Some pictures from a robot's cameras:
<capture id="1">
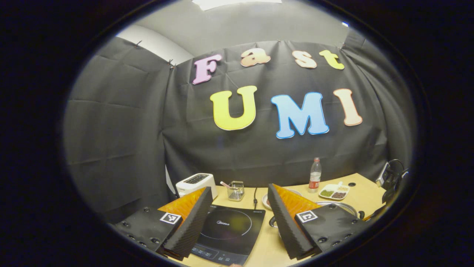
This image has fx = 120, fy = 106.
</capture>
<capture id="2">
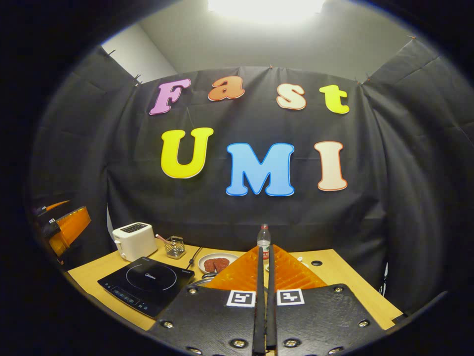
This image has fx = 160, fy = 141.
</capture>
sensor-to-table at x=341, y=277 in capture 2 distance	40.8 centimetres
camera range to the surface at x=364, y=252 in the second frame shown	56.8 centimetres
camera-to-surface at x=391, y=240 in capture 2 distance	45.1 centimetres
